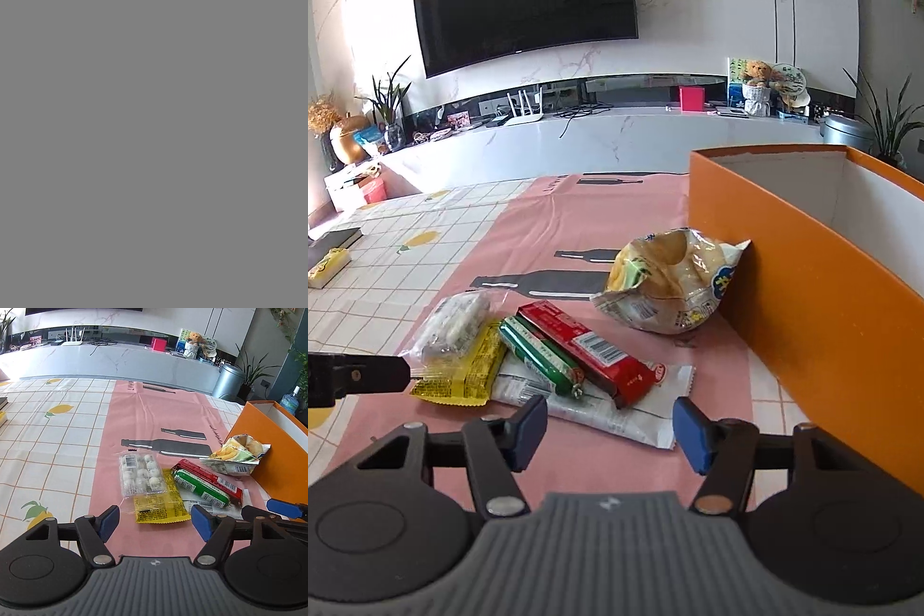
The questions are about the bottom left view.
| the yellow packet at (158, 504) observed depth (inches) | 8.5 |
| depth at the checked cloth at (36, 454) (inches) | 9.6 |
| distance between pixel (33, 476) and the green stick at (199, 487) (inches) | 9.5 |
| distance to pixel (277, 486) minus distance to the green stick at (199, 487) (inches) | 1.6 |
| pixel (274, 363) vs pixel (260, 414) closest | pixel (260, 414) |
